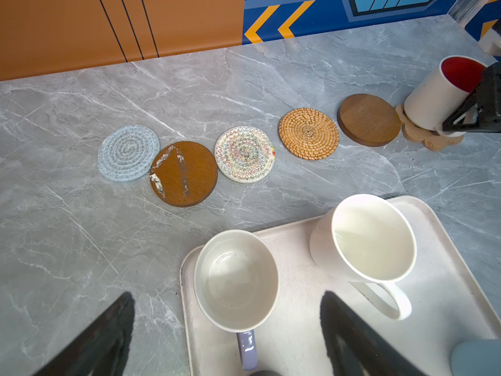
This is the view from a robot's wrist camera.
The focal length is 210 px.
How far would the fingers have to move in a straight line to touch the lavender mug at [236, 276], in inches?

8.1 inches

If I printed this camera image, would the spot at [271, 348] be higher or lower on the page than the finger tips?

lower

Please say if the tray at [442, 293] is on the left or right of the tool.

right

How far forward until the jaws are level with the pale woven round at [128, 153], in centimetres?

28.7 centimetres

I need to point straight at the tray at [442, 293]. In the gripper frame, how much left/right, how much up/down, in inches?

11.4 inches right, 6.3 inches down

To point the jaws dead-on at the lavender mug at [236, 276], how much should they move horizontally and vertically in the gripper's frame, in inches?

0.5 inches right, 5.8 inches down

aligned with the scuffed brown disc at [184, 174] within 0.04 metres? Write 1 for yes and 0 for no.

0

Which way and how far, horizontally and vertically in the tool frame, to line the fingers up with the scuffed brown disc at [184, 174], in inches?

2.6 inches left, 2.1 inches down

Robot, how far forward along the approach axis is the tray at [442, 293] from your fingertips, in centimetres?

12.6 centimetres

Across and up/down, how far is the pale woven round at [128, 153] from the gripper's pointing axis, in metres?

0.167 metres left, 0.031 metres down

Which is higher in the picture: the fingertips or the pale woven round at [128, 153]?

the pale woven round at [128, 153]

